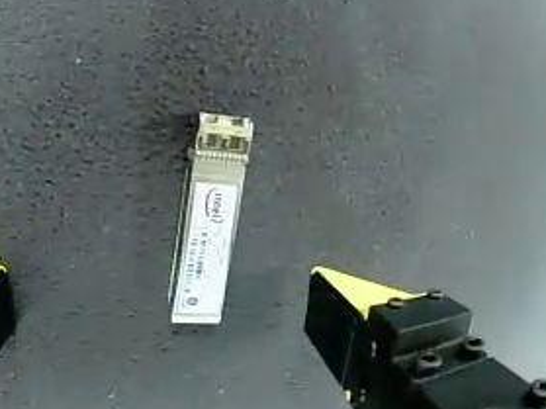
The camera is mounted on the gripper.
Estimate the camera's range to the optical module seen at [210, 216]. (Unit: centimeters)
10.6
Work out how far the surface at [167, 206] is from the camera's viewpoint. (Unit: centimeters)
10.8
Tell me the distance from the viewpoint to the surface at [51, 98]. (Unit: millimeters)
91
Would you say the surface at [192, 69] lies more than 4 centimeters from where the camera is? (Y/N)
Y
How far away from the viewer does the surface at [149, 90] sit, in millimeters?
100
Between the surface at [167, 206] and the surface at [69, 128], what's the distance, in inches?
1.3
